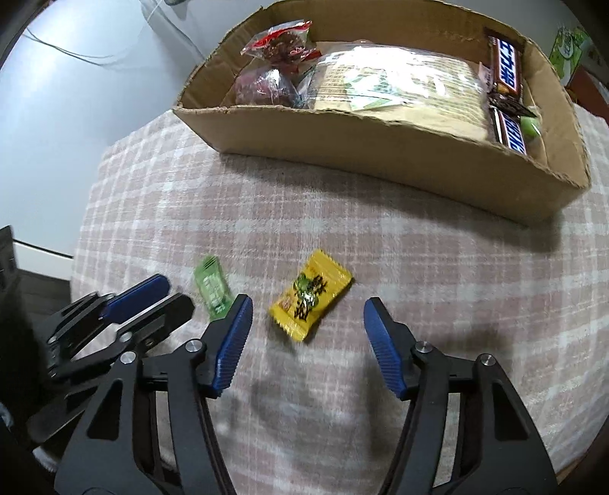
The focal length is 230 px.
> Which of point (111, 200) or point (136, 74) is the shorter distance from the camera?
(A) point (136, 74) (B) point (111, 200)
(B)
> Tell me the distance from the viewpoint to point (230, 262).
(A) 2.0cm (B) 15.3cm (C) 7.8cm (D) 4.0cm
(B)
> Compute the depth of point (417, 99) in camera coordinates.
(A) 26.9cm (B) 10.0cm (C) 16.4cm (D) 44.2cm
(B)
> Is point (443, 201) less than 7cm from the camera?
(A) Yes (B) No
(B)
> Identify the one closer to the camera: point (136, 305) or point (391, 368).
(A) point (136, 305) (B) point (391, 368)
(B)
